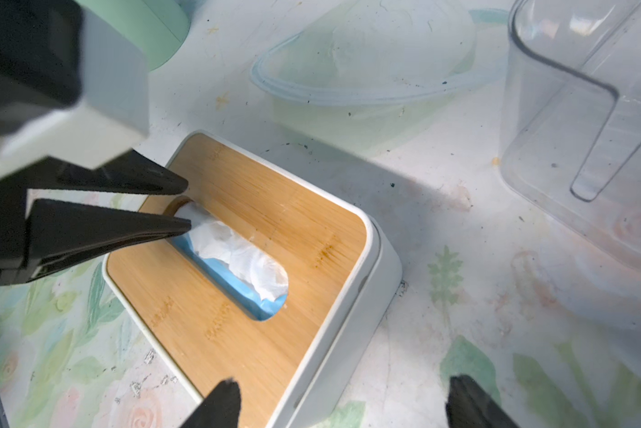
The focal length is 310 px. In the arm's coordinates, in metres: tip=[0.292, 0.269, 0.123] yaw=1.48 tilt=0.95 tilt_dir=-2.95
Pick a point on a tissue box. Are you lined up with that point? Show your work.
Tissue box: pixel (344, 346)
Spot straight below the gripper: (402, 380)
Offset right in the picture ~ -0.022 m
Offset up in the picture ~ 0.015 m
Picture right, in the arm's axes = (cos(yaw), sin(yaw)) = (cos(1.48), sin(1.48)) = (0.091, 0.996)
Picture up, in the arm's axes = (-sin(yaw), cos(yaw)) = (-0.996, 0.091)
Move = offset right * picture right + offset up * picture up = -0.022 * (0.091, 0.996) + 0.015 * (-0.996, 0.091) = (-0.017, -0.021) m
New position = tip + move = (0.292, 0.269) + (-0.017, -0.021) = (0.275, 0.248) m
Distance to move = sqrt((-0.017)**2 + (-0.021)**2) = 0.027 m
Lined up (within 0.02 m)? 0.027 >= 0.02, so no
